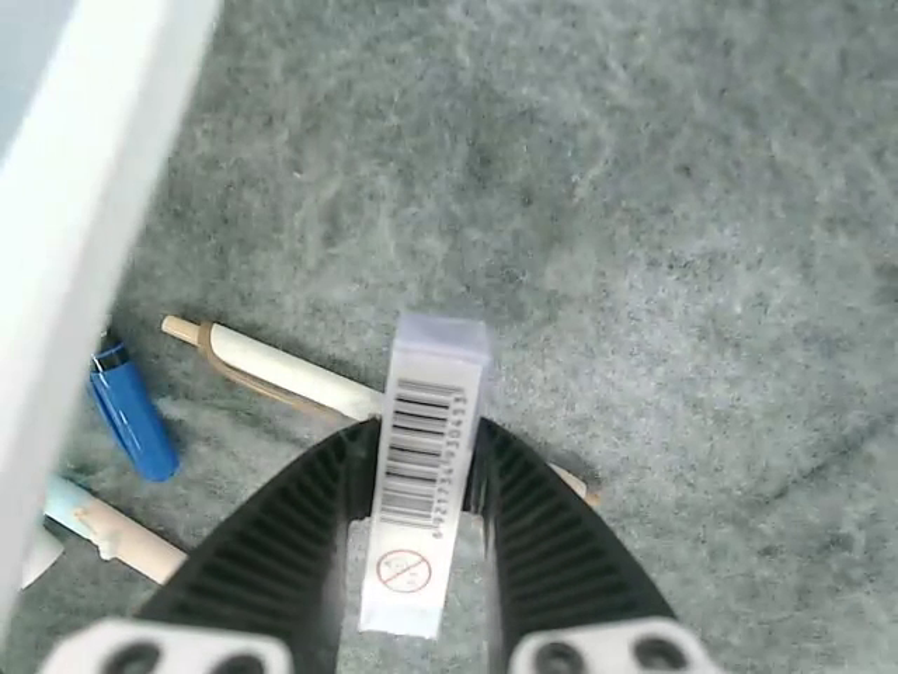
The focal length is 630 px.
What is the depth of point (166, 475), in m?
0.202
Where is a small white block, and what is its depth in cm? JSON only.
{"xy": [434, 371], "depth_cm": 11.3}
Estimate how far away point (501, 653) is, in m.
0.081
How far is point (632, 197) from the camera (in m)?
0.172
